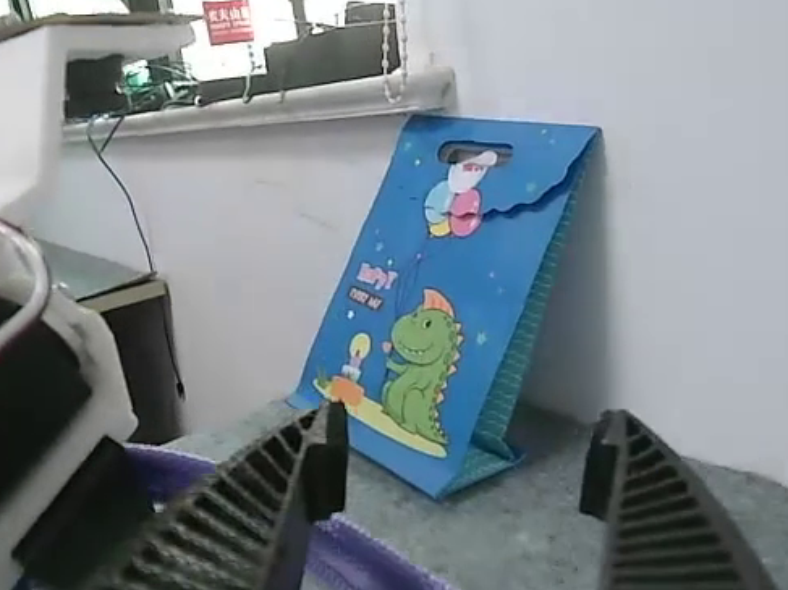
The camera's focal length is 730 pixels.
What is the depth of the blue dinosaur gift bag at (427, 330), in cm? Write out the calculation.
Real size ≈ 26.9 cm
Edges: (394, 470), (477, 119)
Size in the image = √((477 − 394)² + (470 − 119)²) = 361 px
Distance from the camera = focal length × real size ÷ size in the image = 730 × 26.9 ÷ 361 = 54.4 cm
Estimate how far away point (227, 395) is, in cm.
110.4
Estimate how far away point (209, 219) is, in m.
1.01
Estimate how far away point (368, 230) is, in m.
0.61
